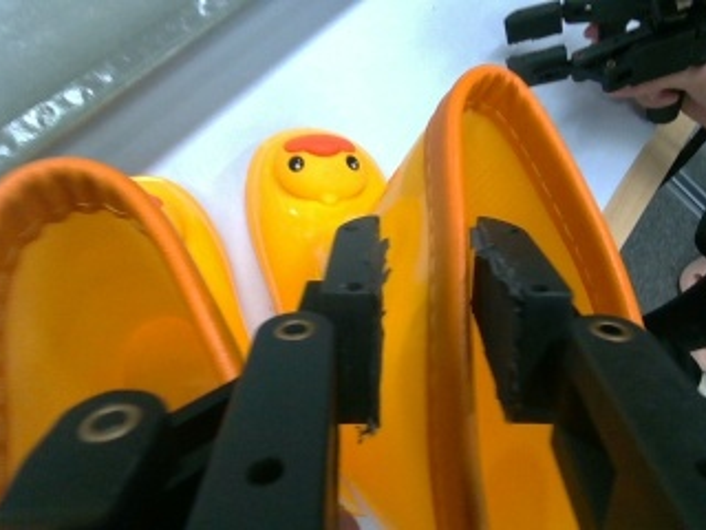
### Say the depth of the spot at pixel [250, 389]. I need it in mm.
Close to 64 mm.

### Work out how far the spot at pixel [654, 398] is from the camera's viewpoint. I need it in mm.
Close to 58 mm.

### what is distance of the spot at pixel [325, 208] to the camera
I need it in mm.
Depth: 255 mm.

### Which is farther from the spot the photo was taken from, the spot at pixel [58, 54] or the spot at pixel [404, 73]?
I think the spot at pixel [404, 73].

